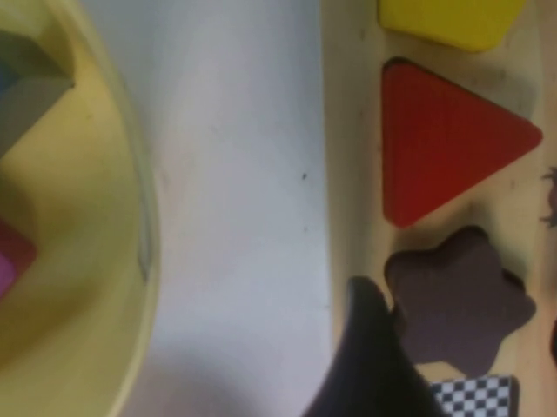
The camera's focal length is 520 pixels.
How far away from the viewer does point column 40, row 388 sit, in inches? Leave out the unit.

4.6

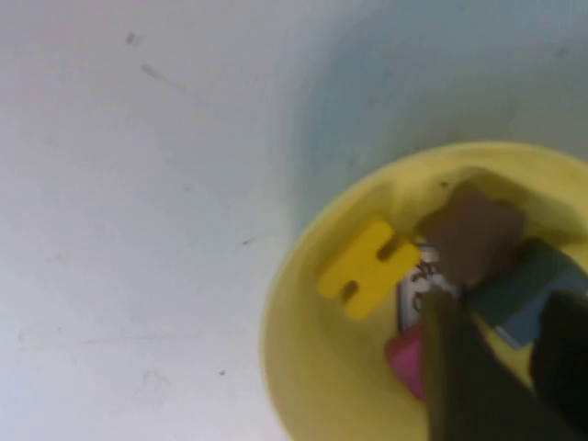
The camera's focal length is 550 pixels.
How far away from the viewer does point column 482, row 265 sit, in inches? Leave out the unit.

7.7

